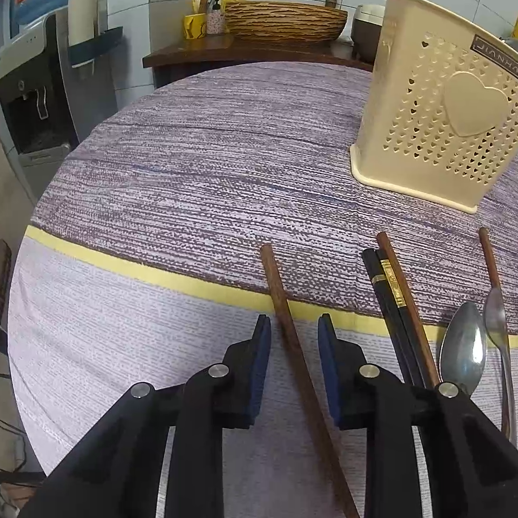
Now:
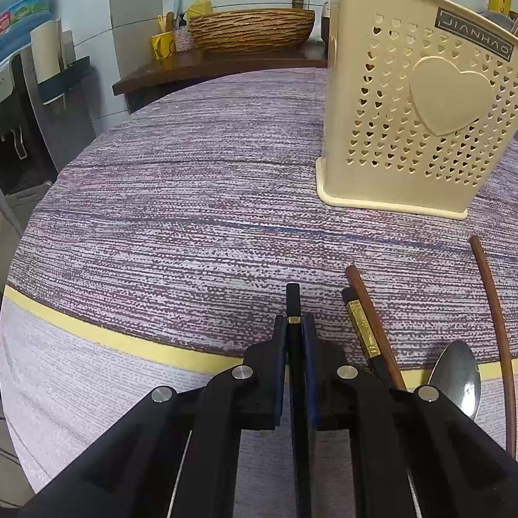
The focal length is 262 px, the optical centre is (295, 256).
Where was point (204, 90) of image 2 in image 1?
[241, 72]
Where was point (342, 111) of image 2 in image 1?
[386, 104]
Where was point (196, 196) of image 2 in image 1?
[242, 160]
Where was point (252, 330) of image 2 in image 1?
[295, 275]
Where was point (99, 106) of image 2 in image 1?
[125, 77]
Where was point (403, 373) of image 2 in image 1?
[423, 326]
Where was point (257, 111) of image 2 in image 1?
[295, 97]
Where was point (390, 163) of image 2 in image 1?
[418, 154]
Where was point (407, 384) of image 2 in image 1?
[427, 334]
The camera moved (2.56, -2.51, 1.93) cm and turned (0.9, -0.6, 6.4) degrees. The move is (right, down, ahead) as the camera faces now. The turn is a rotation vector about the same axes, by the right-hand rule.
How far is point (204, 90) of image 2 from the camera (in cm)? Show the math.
In image 1: (241, 72)
Lens distortion: too large to triangulate
Depth by eye ≈ 33.8 cm
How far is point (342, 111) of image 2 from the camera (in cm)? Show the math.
In image 1: (386, 104)
Lens distortion: too large to triangulate
Depth by eye ≈ 12.8 cm
